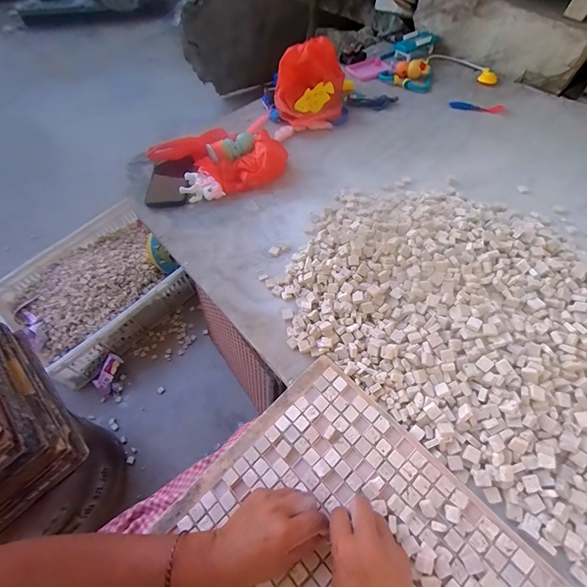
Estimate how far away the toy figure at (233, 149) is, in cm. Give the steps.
Opposite edges: (207, 155), (255, 138)
Physical span: about 10.8 cm
Apparent span = sqrt((255 - 207)^2 + (155 - 138)^2) = 51 px
Focal length: about 330 px
Distance = focal length * physical span / apparent span = 330 * 10.8 / 51 = 69.9 cm
